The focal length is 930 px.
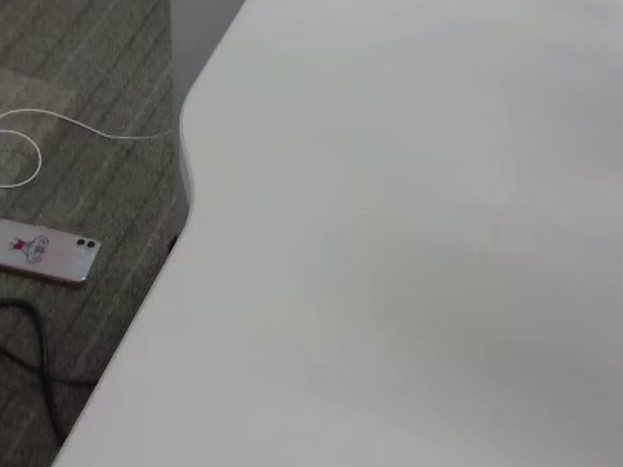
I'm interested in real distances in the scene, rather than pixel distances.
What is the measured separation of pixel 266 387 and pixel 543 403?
0.083 meters

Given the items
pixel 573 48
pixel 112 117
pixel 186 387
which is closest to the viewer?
pixel 186 387

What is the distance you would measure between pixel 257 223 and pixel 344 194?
3.4cm

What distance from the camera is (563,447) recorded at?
0.271m

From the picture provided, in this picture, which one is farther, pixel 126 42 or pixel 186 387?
pixel 126 42

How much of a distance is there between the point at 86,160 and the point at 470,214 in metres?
1.062

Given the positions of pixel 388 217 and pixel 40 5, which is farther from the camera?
pixel 40 5

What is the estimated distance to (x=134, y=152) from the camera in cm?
133.3

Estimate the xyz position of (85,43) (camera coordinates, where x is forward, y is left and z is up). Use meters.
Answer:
(1.482, 0.362, 0.303)

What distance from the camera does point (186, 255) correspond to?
0.301m

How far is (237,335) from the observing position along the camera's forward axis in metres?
0.284

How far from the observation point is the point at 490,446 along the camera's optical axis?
26.9 centimetres

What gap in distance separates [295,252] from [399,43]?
0.117 meters

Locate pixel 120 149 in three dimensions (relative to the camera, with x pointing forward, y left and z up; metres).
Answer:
(1.334, 0.276, 0.121)

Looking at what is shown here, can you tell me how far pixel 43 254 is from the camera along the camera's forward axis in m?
1.177

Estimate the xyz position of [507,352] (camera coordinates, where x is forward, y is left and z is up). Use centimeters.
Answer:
(29.0, -6.0, -3.7)

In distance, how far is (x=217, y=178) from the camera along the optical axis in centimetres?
32.3

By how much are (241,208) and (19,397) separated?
83.1 cm

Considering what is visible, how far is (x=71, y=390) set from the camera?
3.526 ft

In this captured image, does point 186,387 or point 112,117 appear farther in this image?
point 112,117

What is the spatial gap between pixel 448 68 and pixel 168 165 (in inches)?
38.93

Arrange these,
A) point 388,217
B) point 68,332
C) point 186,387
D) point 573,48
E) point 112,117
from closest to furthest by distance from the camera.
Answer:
point 186,387, point 388,217, point 573,48, point 68,332, point 112,117

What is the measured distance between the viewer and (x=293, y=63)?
1.195ft
